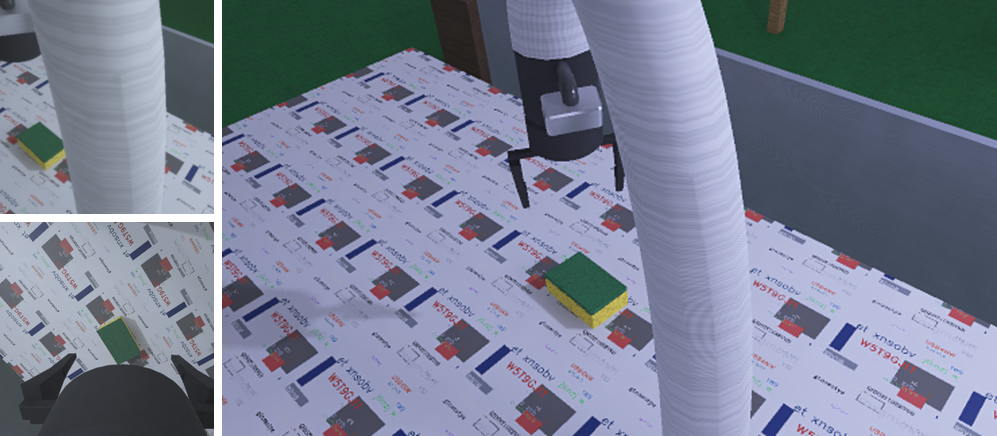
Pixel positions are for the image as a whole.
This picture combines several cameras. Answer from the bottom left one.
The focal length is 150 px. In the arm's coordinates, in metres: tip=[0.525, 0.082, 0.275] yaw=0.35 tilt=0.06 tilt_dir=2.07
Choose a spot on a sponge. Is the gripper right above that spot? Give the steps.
Sponge: at (119, 340)
Spot straight below the gripper: (124, 313)
Error right in the picture ≈ -0.012 m
Error up in the picture ≈ -0.056 m
Picture right, in the arm's axes = (cos(yaw), sin(yaw)) = (cos(0.35), sin(0.35)) = (0.939, 0.343)
Picture up, in the arm's axes = (-sin(yaw), cos(yaw)) = (-0.343, 0.939)
Move = error right × picture right + error up × picture up = -0.012 × (0.939, 0.343) + (-0.056) × (-0.343, 0.939) = (0.008, -0.057) m
Goal = tip + move = (0.525, 0.082) + (0.008, -0.057) = (0.533, 0.025) m
Distance to move = √(0.008² + (-0.057)²) = 0.058 m
Lined up (within 0.02 m)? 0.058 ≥ 0.02, so no
